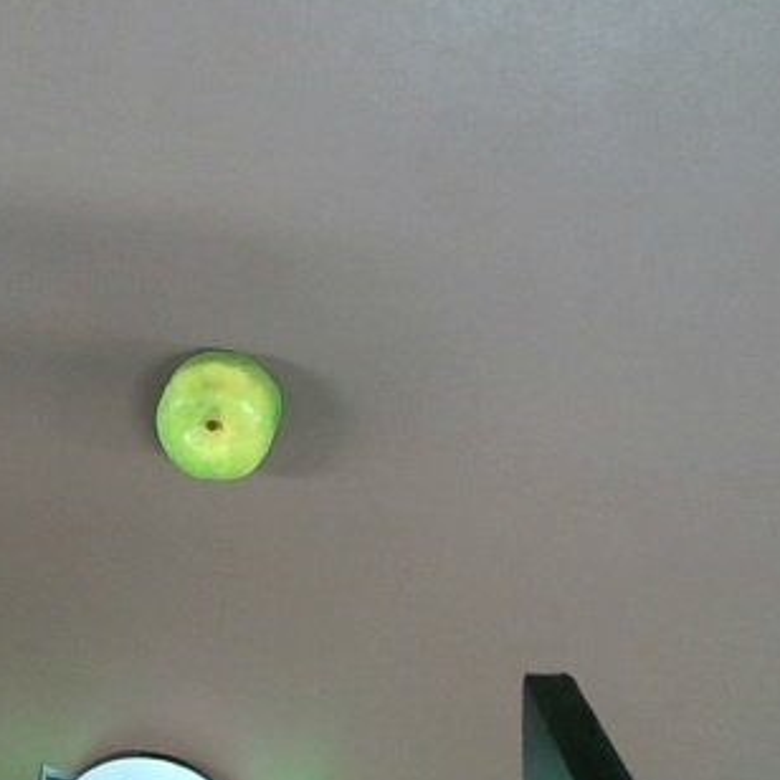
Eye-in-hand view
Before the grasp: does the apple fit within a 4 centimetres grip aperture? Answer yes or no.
No

